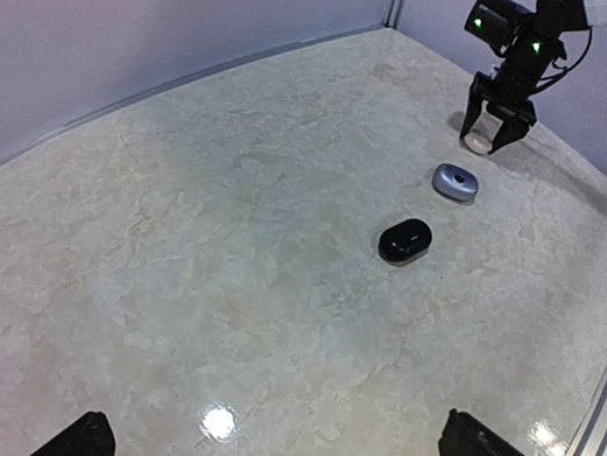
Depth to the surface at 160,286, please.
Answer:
Around 36.2 cm.
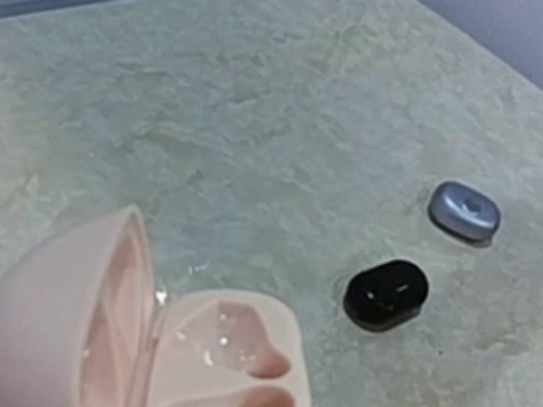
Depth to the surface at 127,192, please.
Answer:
Around 45.8 cm.
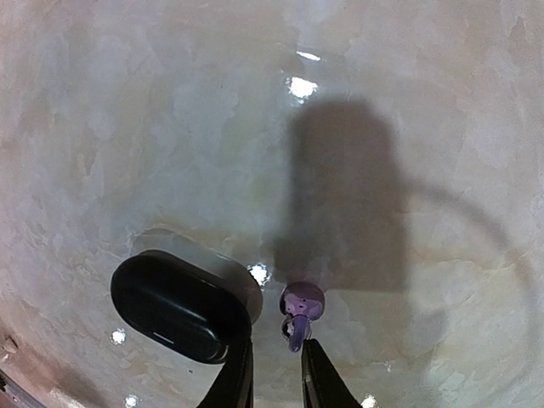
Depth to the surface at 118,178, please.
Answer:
Around 11.8 cm.
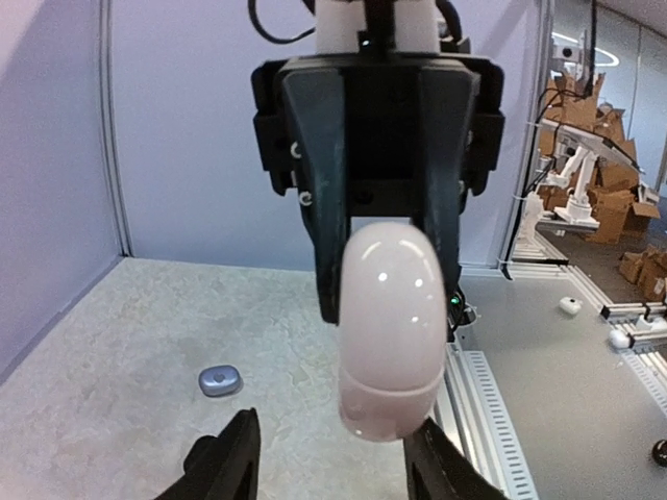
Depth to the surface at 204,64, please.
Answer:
Around 69.2 cm.
